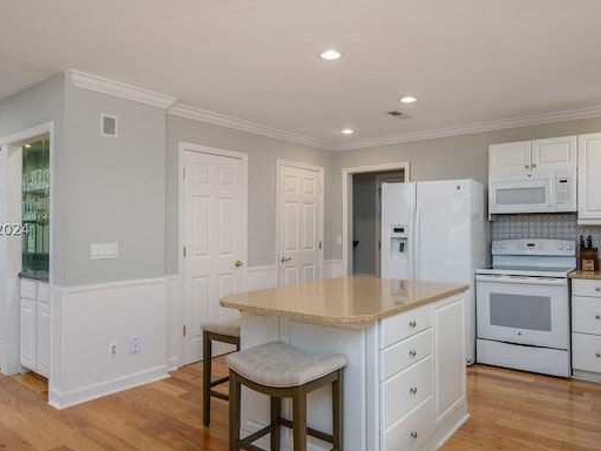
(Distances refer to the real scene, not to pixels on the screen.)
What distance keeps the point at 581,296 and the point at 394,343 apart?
7.87 ft

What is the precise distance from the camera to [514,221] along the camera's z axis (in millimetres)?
4487

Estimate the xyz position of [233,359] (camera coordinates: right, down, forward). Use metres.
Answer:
(-0.31, 0.62, 2.06)

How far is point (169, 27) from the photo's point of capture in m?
2.44

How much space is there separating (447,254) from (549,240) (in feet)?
3.40

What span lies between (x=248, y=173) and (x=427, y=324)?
280 centimetres

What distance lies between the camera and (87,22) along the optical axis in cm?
239

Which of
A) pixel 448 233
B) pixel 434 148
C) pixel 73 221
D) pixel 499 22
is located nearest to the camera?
pixel 499 22

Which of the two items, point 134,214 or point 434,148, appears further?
point 434,148

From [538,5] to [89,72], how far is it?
9.31ft

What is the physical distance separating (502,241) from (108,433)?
3856mm

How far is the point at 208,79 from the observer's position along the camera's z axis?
329cm

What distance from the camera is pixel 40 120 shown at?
3416 millimetres

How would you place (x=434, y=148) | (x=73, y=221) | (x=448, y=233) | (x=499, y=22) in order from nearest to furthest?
(x=499, y=22) < (x=73, y=221) < (x=448, y=233) < (x=434, y=148)

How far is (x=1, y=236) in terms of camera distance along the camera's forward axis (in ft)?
12.5

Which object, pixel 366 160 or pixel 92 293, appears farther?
pixel 366 160

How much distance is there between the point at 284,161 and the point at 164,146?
5.39ft

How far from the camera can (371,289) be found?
272 cm

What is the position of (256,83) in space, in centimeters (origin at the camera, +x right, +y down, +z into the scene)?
(-34, -108, 339)

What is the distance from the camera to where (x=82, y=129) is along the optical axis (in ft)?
10.7

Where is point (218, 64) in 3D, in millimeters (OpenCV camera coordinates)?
(-547, -1084, 2984)

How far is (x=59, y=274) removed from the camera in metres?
3.19

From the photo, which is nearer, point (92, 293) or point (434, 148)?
point (92, 293)
